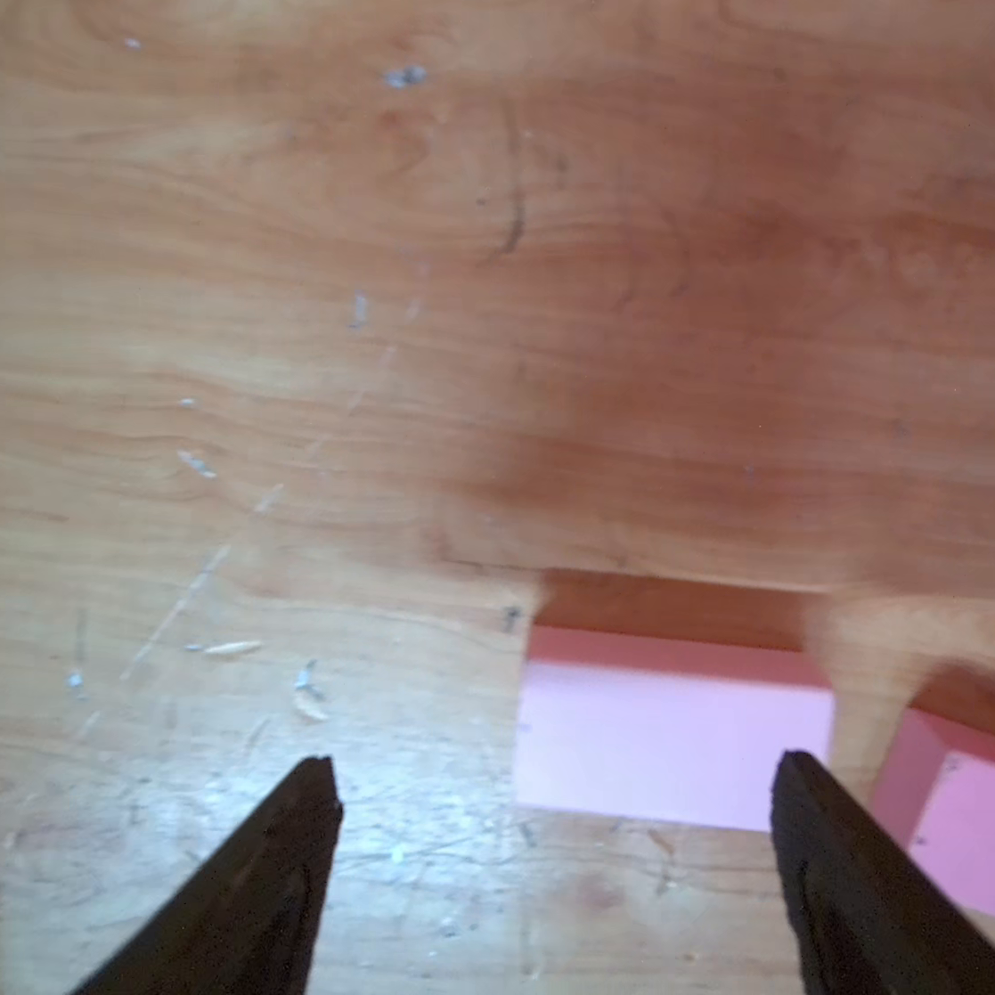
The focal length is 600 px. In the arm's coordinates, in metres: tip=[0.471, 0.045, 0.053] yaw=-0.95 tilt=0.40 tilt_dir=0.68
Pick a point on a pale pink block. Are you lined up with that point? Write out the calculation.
Pale pink block: at (656, 725)
Going straight down, the gripper lands at: (565, 726)
Error right in the image ≈ 0.018 m
Error up in the image ≈ 0.001 m
Image right, in the arm's axes = (cos(yaw), sin(yaw)) = (cos(-0.95), sin(-0.95)) = (0.582, -0.813)
Image up, in the arm's axes = (-sin(yaw), cos(yaw)) = (0.813, 0.582)
Move = error right * image right + error up * image up = 0.018 * (0.582, -0.813) + 0.001 * (0.813, 0.582) = (0.011, -0.014) m
New position = tip + move = (0.471, 0.045) + (0.011, -0.014) = (0.482, 0.031) m
Length of the move = sqrt(0.011^2 + (-0.014)^2) = 0.018 m
Lined up (within 0.02 m)? 0.018 < 0.02, so yes
